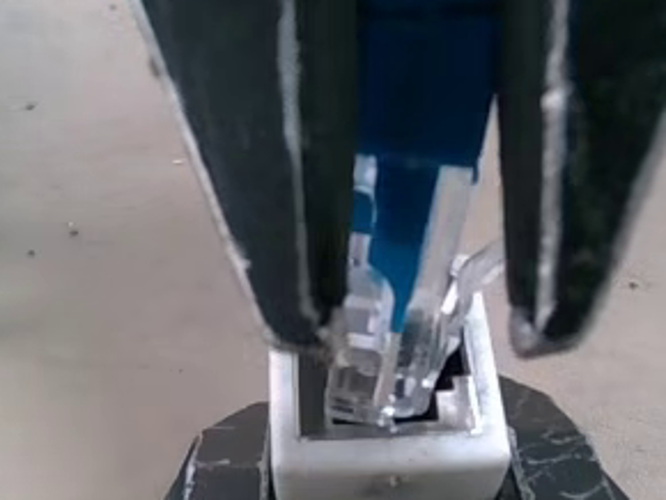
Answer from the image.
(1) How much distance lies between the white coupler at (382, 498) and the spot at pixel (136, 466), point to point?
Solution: 4.0 cm
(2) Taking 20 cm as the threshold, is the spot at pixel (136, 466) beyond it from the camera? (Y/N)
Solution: N
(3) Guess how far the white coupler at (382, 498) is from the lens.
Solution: 6.9 cm
